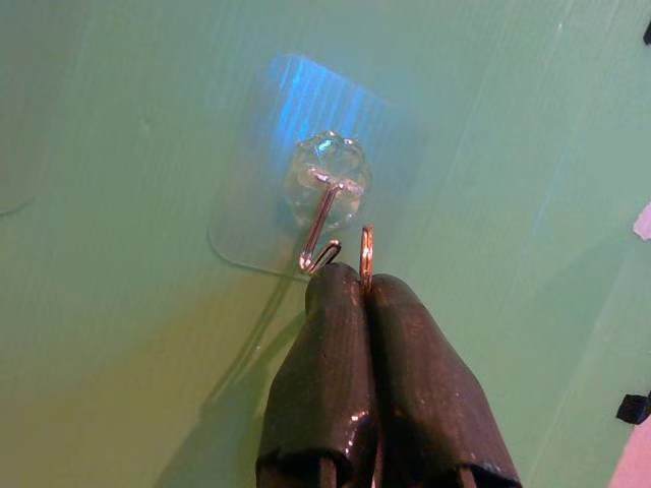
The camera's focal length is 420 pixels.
nearer item, point (583, 409) vs the faceted knob seen at (329, 193): the faceted knob seen at (329, 193)
nearer item, point (246, 276) vs point (591, 133): point (246, 276)
nearer item, point (128, 366) vs point (454, 147): point (128, 366)
nearer item, point (618, 358) vs point (589, 74): point (589, 74)
distance the faceted knob seen at (329, 193) to point (128, 366): 0.068 metres
